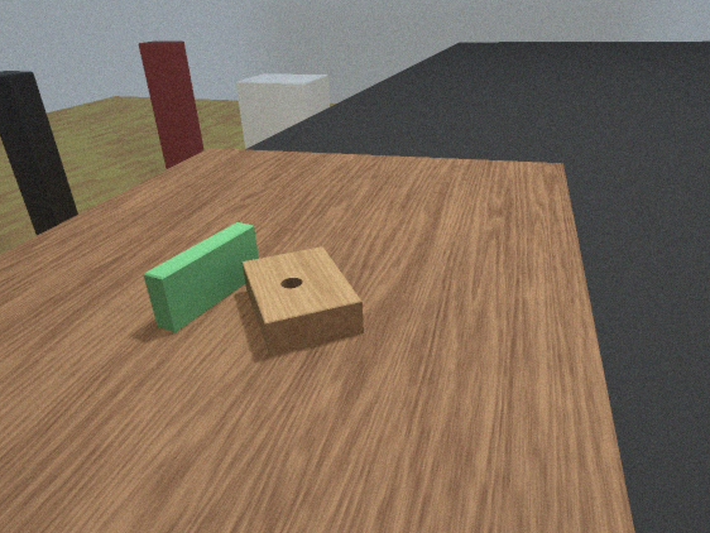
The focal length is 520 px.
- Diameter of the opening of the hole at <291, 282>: 10 millimetres
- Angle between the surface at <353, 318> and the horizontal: 90 deg
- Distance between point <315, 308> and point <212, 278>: 65 millimetres
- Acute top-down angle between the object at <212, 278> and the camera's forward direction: 30 deg
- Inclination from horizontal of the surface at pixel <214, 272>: 90 deg
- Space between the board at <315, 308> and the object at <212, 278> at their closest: 5 millimetres
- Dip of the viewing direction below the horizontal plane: 28 deg
